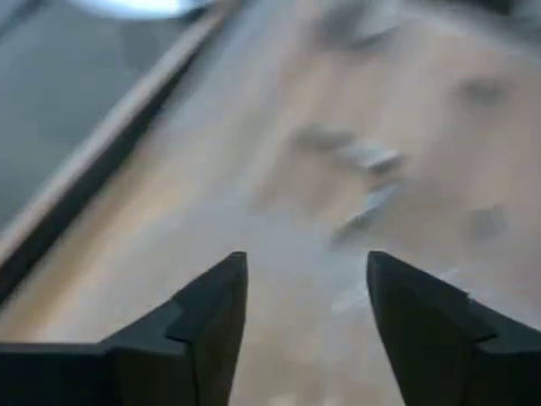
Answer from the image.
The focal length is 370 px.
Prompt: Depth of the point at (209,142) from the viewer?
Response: Approximately 0.355 m.

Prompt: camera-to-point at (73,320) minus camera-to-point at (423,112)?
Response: Approximately -0.091 m.

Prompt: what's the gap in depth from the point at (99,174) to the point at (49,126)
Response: Approximately 1.066 m.

